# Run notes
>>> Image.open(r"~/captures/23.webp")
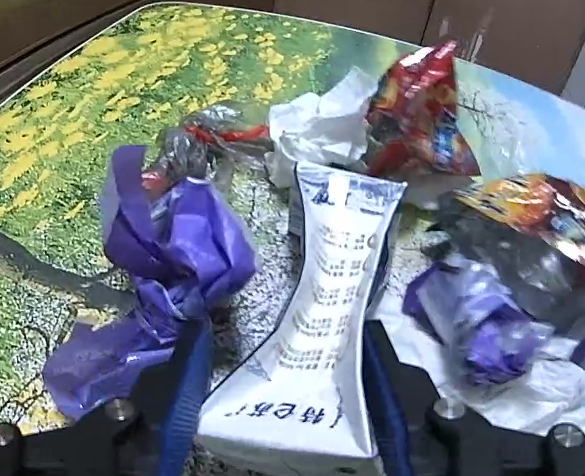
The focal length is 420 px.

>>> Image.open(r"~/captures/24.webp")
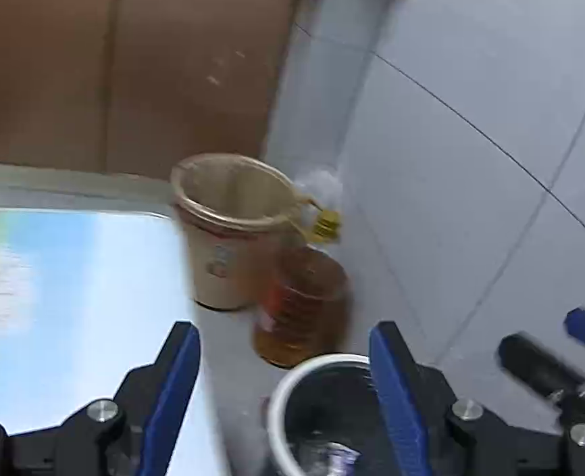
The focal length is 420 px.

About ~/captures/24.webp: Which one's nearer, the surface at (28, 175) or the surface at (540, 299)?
The surface at (540, 299) is nearer.
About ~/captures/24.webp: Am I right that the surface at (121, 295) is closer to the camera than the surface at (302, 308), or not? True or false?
true
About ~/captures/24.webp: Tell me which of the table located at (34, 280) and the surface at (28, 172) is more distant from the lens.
The surface at (28, 172), it's more distant.
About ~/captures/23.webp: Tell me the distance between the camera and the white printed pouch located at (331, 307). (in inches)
It's 4.8 inches away.
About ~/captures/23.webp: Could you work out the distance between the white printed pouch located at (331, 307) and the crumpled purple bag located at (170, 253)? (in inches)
~2.0 inches
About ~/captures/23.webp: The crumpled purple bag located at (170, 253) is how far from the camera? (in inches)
It's roughly 4.9 inches from the lens.
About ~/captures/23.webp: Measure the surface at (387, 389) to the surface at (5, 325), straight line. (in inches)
About 6.0 inches.
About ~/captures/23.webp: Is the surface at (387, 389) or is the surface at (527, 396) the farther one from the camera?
The surface at (527, 396) is further away.
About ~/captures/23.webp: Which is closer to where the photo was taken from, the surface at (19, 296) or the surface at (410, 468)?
The surface at (410, 468) is closest.
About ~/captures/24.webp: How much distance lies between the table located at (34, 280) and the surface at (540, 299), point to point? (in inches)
20.0 inches or so.
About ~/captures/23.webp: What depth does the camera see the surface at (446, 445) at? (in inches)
I'd say 2.7 inches.
